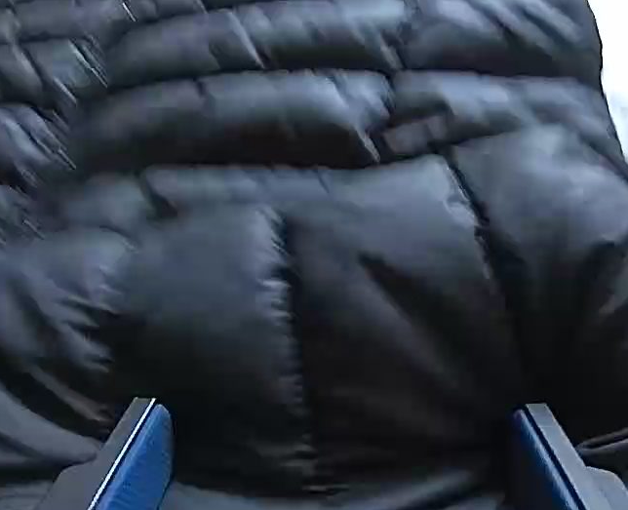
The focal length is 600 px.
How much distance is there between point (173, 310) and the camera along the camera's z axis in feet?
0.418

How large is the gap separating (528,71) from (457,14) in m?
0.034

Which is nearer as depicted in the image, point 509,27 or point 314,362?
point 314,362

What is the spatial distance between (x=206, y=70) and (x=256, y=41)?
2.2 centimetres

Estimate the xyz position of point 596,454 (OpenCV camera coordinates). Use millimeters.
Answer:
(51, 37, 95)

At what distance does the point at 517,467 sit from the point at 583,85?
126 mm

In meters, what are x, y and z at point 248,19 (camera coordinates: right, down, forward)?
(-0.026, -0.092, 0.219)

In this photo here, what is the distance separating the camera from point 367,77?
18.9 cm

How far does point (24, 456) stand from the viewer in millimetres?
129

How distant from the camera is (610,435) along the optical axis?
9.7cm

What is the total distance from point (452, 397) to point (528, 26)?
13.3 cm

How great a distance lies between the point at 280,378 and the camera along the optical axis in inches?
4.49

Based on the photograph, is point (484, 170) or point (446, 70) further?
point (446, 70)

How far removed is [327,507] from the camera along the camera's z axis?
106 millimetres

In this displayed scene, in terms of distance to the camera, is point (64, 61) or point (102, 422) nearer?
point (102, 422)

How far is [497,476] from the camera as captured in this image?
10.6cm

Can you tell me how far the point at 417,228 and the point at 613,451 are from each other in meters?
0.058

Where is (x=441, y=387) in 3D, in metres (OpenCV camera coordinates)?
(0.024, 0.025, 0.108)

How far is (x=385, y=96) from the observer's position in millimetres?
183

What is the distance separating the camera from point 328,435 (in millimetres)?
111

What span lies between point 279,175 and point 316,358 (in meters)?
0.077
